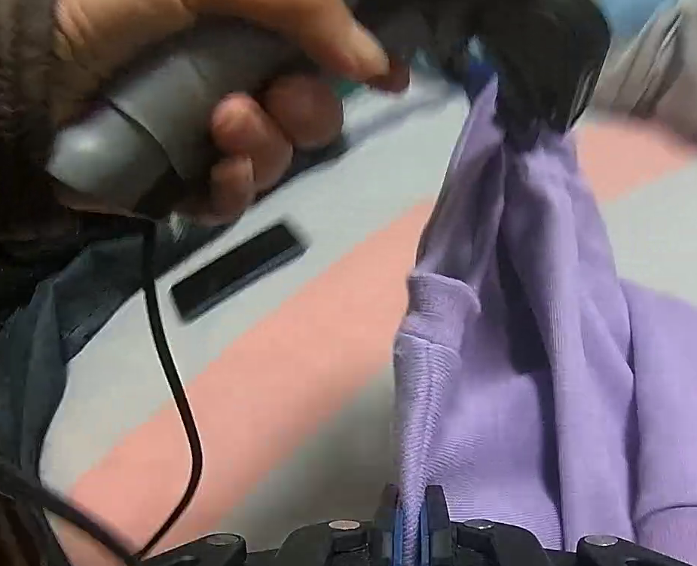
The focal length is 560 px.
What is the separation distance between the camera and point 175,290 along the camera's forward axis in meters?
0.595

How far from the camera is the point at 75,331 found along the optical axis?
563 mm

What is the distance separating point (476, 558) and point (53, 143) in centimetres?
14.5

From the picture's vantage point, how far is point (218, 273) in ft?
1.950

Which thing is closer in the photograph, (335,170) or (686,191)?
(686,191)

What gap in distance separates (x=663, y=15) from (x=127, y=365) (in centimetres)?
73.6

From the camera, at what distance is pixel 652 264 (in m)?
0.468

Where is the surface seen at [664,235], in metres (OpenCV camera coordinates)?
(0.315, -0.058, 0.499)

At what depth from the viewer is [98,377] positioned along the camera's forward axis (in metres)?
0.522

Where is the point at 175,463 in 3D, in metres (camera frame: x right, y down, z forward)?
(-0.141, 0.137, 0.412)

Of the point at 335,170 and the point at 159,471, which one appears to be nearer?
the point at 159,471

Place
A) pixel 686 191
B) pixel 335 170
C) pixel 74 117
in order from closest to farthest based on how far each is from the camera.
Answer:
1. pixel 74 117
2. pixel 686 191
3. pixel 335 170

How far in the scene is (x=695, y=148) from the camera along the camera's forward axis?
60.2 cm

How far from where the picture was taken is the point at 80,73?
0.445 ft

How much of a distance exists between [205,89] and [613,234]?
478mm

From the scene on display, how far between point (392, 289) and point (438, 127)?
0.358 meters

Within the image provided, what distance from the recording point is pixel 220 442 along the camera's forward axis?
41.7 cm

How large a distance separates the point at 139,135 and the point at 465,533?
0.127 meters

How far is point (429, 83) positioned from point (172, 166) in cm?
81.0

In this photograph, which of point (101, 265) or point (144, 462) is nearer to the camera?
point (144, 462)

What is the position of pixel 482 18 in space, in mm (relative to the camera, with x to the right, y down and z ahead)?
(42, -90, 169)

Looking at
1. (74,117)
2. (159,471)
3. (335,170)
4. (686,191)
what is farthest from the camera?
(335,170)

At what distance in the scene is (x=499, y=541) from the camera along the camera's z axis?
8.6cm
